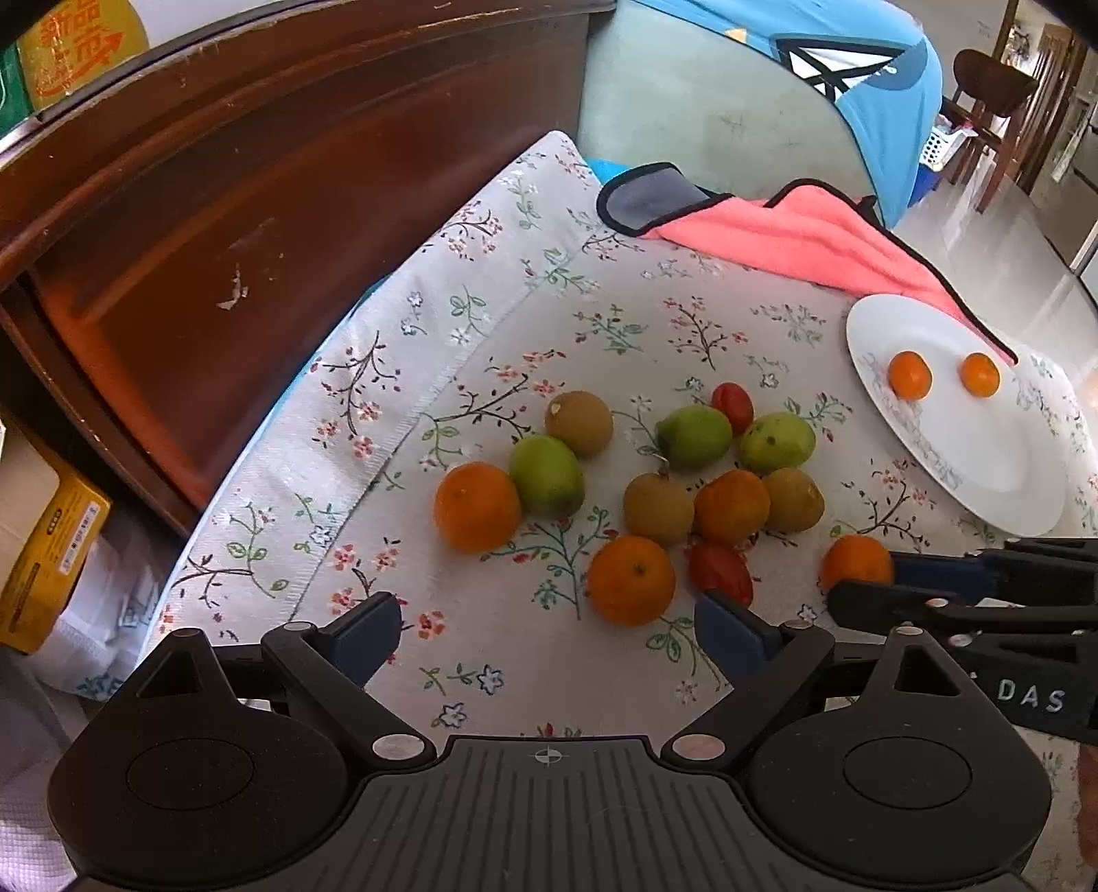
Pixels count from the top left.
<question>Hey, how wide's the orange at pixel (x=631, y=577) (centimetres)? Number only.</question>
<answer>3.1</answer>
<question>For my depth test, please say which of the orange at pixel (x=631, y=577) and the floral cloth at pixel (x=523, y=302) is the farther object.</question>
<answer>floral cloth</answer>
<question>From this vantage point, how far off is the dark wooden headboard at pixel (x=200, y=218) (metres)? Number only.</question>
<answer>0.130</answer>
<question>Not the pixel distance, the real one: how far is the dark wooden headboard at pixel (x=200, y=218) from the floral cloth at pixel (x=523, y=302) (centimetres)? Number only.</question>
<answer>18.7</answer>
